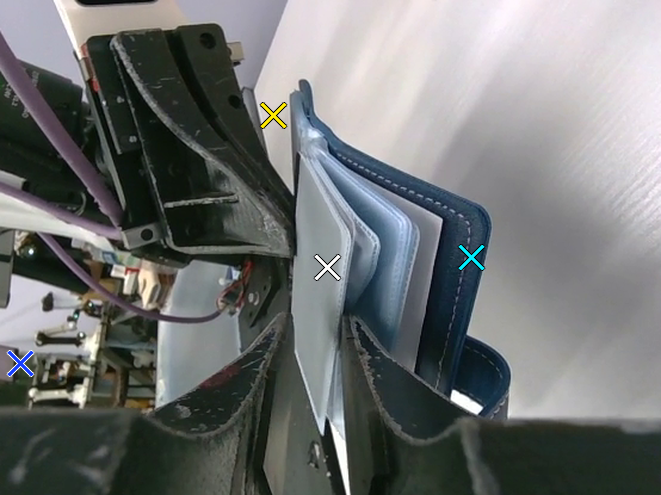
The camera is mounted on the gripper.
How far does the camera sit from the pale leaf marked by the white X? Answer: 14.2 cm.
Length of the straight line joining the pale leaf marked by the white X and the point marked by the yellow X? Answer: 45.8 cm.
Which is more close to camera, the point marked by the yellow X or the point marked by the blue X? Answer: The point marked by the yellow X.
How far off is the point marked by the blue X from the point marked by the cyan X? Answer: 382.6 cm.
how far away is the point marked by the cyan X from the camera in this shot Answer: 12.3 cm.
